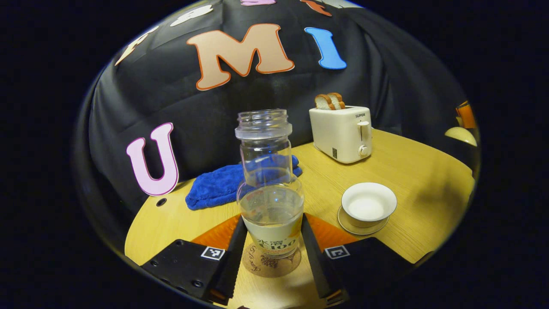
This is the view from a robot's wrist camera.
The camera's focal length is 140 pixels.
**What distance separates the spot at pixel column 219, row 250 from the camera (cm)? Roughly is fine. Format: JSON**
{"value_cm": 6}

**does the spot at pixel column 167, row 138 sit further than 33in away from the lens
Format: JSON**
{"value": false}

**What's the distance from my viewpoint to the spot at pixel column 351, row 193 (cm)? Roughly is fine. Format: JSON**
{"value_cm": 17}

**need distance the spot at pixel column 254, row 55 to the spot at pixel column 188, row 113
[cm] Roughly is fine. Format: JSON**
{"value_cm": 31}

